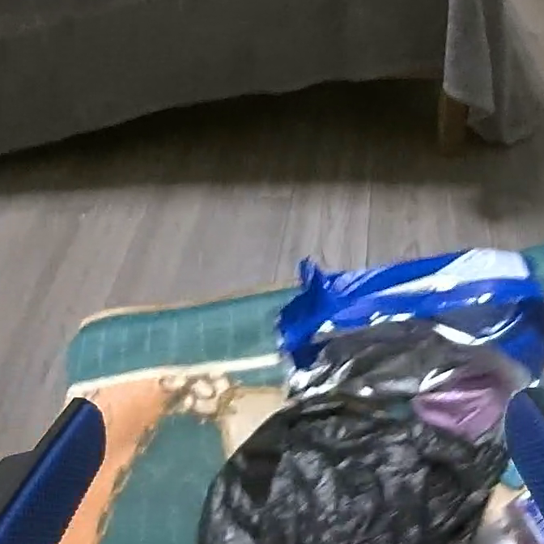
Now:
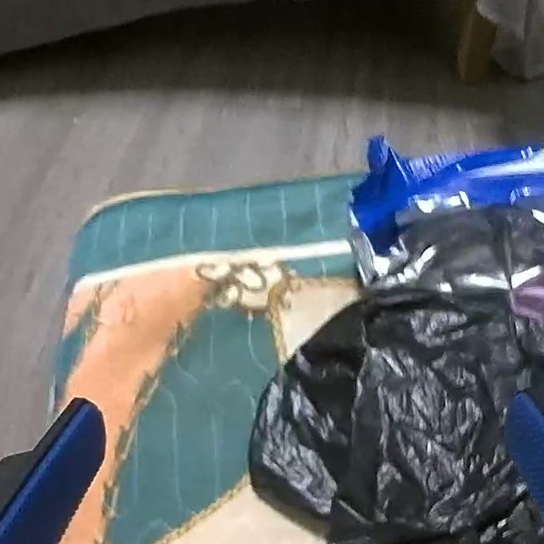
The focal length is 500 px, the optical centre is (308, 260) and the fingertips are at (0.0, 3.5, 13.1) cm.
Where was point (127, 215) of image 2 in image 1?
[106, 331]
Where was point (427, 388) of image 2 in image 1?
[329, 486]
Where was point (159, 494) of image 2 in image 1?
out of view
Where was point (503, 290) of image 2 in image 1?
[410, 395]
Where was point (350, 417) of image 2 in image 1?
[266, 508]
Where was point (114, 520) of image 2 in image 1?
out of view
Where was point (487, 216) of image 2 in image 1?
[398, 329]
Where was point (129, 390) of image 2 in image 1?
[107, 481]
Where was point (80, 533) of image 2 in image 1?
out of view
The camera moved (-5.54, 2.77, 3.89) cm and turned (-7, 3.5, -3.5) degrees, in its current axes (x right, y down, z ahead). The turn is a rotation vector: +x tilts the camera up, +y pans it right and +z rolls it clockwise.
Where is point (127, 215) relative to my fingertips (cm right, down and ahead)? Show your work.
Same point in image 1: (106, 331)
Lens distortion: too large to triangulate
Depth ≈ 28.5 cm
Right of the camera ≈ -10.8 cm
Down from the camera ≈ -2.7 cm
From the fingertips = (right, down, depth) - fingertips = (-10.8, -2.7, 28.5) - (0.0, 3.5, 13.1) = (-10.8, -6.2, 15.4) cm
Would the fingertips close on that exact spot? no
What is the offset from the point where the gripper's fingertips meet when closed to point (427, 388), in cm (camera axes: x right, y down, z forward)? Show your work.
Same point in image 1: (329, 486)
Lens distortion: large, but it mostly cancels out here
Without the rotation = (329, 486) rotated by (7, -3.5, 3.5) degrees = (287, 416)
Disparity in x = 287 - 427 = -140 px
Pixels from centre = 287 - 308 = -21 px
Depth = (focal length · move right - pixels from centre · move ahead) / disparity = (500 · (-5.54) - (-21) · 3.89) / (-140) = (-2770 - (-81.69)) / (-140) = -2688.31 / (-140) = 19.2 cm
Right of the camera ≈ 4.8 cm
Down from the camera ≈ 5.1 cm
From the fingertips = (right, down, depth) - fingertips = (4.8, 5.1, 19.2) - (0.0, 3.5, 13.1) = (4.8, 1.6, 6.1) cm
Would the fingertips close on that exact spot? no
